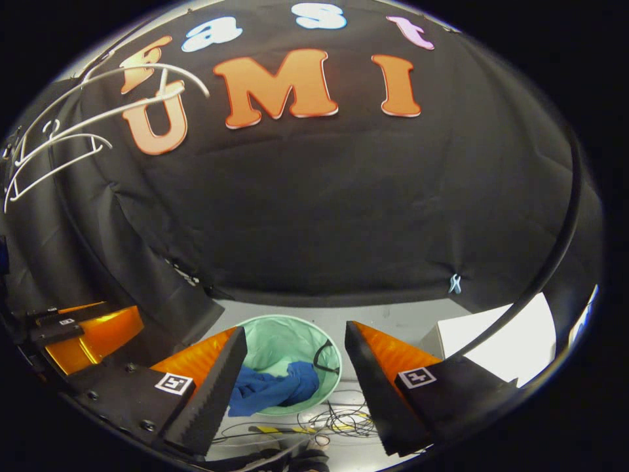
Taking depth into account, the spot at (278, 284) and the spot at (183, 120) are 1.003 m apart.
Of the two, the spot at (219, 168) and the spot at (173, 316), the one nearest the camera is the spot at (219, 168).
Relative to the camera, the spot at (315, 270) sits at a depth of 1.057 m.
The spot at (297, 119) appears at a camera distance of 0.580 m.
